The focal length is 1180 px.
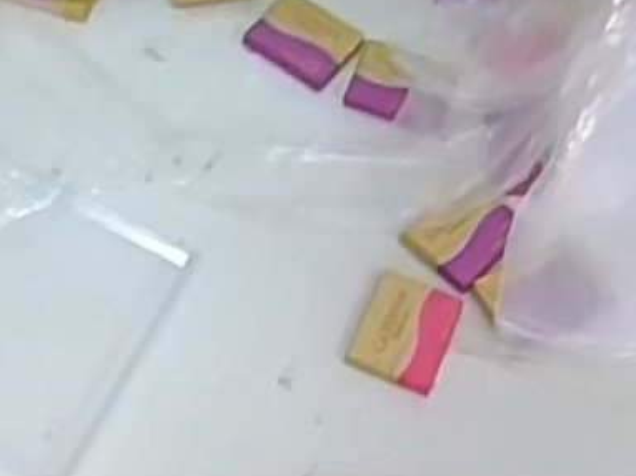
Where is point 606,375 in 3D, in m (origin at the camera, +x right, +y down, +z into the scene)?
(0.101, 0.048, 0.421)

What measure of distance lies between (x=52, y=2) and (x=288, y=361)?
0.583ft

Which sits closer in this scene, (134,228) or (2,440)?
(2,440)

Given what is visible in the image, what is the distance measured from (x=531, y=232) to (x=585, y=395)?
62mm

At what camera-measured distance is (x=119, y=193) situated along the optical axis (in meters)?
0.439

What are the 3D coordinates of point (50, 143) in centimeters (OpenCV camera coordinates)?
(-10.2, -3.6, 44.8)

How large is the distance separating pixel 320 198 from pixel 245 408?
8.7 centimetres

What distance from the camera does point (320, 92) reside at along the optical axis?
47.1 centimetres

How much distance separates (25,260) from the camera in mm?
419

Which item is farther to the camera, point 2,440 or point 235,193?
point 235,193

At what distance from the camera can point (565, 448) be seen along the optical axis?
0.412 metres

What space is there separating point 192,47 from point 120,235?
0.093 meters

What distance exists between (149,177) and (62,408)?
97 mm

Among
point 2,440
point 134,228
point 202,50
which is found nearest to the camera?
point 2,440

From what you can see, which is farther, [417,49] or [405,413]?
[417,49]

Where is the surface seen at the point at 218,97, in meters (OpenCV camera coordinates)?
(-0.039, -0.055, 0.467)

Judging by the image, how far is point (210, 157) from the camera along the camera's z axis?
0.452 meters

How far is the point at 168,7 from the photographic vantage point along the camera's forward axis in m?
0.486

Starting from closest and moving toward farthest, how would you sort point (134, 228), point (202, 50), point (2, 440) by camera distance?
point (2, 440)
point (134, 228)
point (202, 50)

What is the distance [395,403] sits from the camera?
1.367 feet

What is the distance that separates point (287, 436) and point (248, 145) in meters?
0.117

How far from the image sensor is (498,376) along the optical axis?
0.423m

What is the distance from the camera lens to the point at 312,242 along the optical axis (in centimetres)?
43.7
